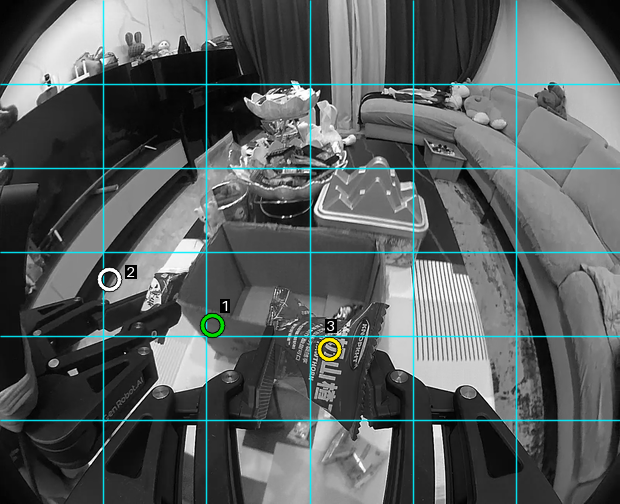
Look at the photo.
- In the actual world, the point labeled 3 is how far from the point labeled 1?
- 21.6 centimetres.
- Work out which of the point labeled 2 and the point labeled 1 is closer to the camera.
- The point labeled 1.
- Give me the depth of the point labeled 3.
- 8.8 centimetres.
